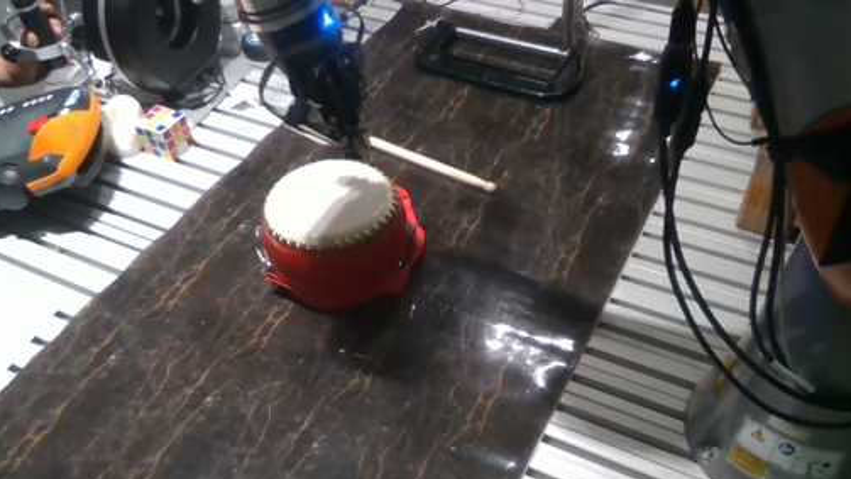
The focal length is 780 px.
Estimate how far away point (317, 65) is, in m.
0.733
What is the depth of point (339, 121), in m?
0.799
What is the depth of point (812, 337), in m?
0.667
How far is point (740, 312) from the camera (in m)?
0.735
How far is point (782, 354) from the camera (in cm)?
67.7
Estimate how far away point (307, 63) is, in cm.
72.9
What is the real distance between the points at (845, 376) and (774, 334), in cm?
6.6
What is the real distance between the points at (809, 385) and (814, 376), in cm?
0.8
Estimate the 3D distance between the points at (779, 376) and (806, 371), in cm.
2.3
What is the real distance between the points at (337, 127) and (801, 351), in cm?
49.3
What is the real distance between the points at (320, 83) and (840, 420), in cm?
56.8
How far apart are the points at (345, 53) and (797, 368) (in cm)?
52.5
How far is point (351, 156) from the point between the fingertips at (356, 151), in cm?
2.1
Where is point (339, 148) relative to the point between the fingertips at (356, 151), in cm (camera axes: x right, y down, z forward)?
-1.5, 0.1, -2.3
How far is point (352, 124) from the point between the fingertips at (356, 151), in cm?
3.4
